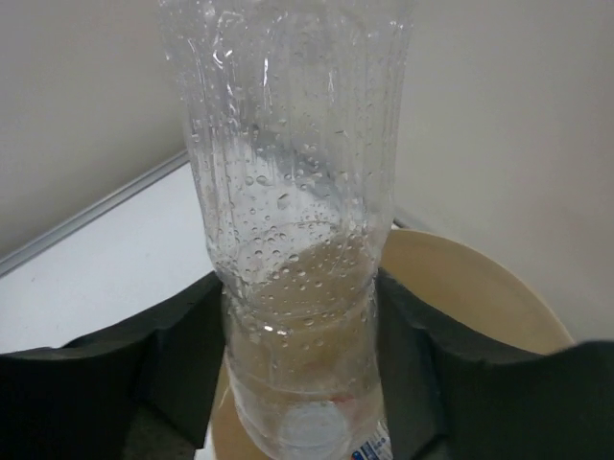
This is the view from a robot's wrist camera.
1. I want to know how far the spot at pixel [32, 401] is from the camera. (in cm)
~5.0cm
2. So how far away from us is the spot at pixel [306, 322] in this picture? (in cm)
~12.9cm
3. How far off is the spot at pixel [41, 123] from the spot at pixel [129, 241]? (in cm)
~25.2cm
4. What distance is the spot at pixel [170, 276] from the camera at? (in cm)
~60.2cm
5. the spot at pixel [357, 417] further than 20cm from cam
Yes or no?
No
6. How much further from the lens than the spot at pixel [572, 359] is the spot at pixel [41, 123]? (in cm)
~60.7cm
